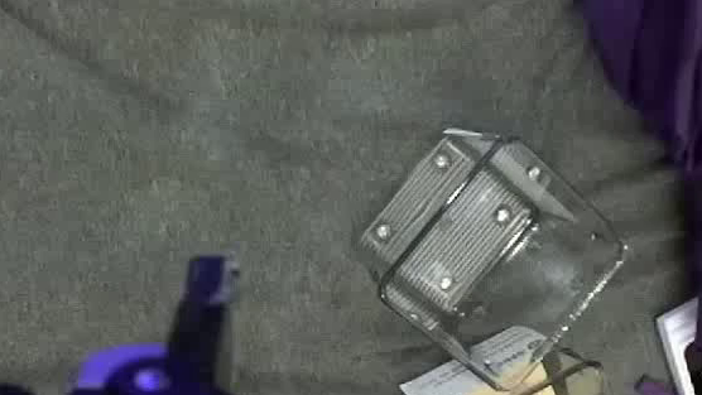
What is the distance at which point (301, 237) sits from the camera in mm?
503

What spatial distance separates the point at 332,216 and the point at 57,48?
0.168 m

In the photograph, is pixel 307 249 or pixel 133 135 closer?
pixel 133 135

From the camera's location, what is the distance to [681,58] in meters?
0.483

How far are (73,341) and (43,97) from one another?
0.424ft

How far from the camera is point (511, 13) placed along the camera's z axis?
503mm

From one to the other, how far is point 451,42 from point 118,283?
21.7 cm

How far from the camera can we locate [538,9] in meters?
0.507

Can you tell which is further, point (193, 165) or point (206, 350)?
point (193, 165)

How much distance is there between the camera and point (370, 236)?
0.514 metres

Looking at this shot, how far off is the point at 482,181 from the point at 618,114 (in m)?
0.130

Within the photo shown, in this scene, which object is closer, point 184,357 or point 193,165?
point 184,357

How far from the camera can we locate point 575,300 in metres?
0.490

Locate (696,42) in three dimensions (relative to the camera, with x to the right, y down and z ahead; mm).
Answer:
(175, -79, 477)

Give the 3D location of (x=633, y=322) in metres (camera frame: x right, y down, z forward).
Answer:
(0.176, 0.078, 0.587)

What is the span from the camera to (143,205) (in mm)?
471

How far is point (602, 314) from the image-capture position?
1.899 ft
